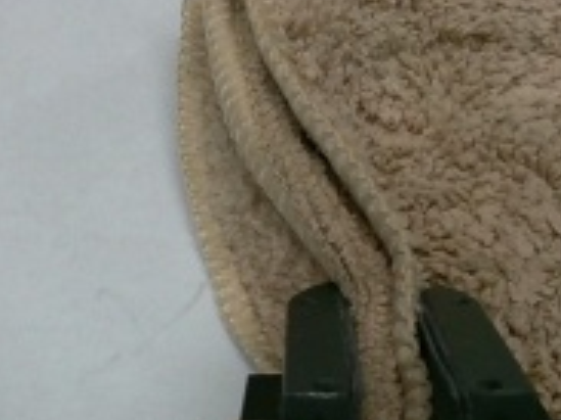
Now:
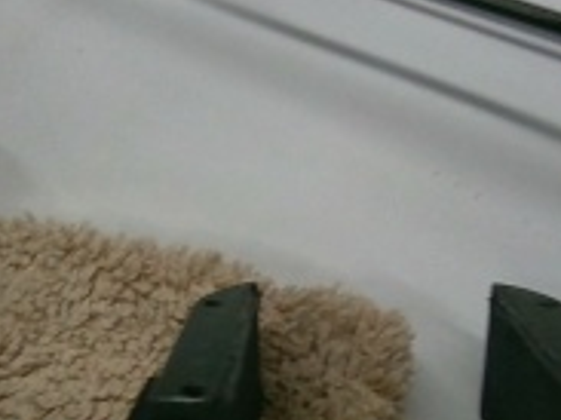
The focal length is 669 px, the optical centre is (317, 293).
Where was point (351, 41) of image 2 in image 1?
out of view
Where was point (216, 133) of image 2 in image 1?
out of view
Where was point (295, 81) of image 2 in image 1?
out of view
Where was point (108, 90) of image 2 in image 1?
out of view
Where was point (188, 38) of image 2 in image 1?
out of view
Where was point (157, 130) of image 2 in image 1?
out of view
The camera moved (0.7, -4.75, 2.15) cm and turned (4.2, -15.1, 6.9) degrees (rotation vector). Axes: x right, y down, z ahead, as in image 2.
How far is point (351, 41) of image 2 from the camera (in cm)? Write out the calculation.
In image 1: out of view, so can't triangulate
Depth by eye ≈ 15.9 cm
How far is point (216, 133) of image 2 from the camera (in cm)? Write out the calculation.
In image 1: out of view, so can't triangulate
Depth by eye ≈ 15.3 cm
